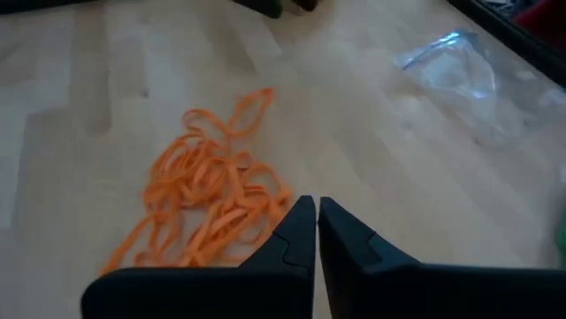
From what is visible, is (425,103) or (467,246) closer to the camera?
(467,246)

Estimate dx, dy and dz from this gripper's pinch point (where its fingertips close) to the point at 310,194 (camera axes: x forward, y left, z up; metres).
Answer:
(0.154, -0.012, -0.012)

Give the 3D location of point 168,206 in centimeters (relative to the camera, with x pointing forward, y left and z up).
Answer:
(25.2, 10.3, -4.0)

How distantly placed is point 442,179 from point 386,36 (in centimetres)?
23.1

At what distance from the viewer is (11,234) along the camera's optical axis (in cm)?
23.7

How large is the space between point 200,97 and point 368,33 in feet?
0.833

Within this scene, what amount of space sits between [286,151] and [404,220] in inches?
4.94

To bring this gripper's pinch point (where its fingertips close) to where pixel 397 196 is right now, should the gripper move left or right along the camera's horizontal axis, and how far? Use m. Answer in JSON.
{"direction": "right", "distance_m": 0.092}

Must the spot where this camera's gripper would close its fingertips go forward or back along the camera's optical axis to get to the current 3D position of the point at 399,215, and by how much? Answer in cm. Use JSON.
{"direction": "forward", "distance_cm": 14.5}

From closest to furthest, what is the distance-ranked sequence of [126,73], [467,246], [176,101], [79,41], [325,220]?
[325,220] → [467,246] → [176,101] → [126,73] → [79,41]

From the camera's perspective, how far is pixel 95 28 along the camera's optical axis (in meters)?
0.403

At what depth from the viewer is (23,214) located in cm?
24.7

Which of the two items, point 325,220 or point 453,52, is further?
point 453,52

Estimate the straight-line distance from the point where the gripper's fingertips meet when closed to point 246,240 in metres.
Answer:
0.143

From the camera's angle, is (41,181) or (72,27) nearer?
(41,181)

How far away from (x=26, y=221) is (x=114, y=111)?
0.437ft

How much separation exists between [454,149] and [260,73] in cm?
23.4

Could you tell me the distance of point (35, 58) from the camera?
36.5 cm

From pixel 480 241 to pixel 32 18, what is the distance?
62.5 cm

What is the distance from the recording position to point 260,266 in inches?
2.28

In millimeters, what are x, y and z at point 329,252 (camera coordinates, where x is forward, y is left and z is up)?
(80, -12, -25)

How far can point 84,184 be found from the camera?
26.5cm

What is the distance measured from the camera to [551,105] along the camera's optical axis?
33.5 centimetres

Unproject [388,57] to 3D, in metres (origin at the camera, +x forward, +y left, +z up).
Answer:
(0.378, -0.136, 0.137)

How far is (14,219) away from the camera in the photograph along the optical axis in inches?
9.64

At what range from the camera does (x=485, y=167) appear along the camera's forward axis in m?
0.284

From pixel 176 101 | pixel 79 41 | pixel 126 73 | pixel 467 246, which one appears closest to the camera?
pixel 467 246
